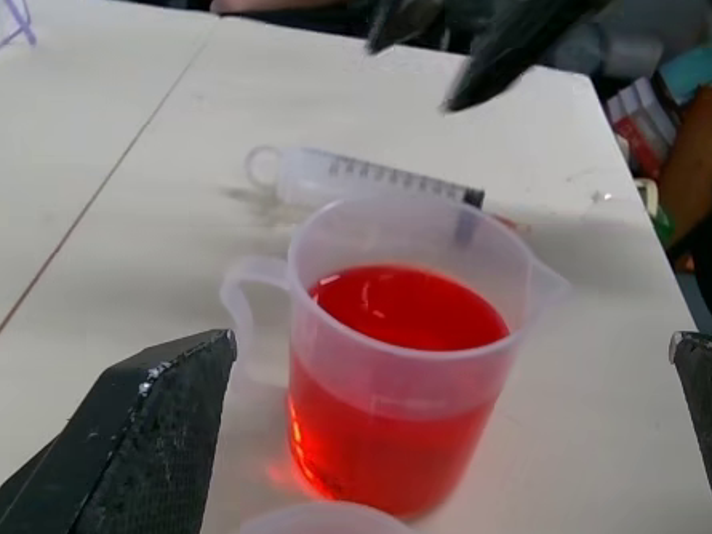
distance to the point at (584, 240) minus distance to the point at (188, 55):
-0.156 meters
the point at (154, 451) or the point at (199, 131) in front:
the point at (154, 451)
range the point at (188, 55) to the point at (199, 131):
0.143 meters
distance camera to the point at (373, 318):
0.258 meters
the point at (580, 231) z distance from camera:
0.433 meters
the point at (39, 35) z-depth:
0.573 meters
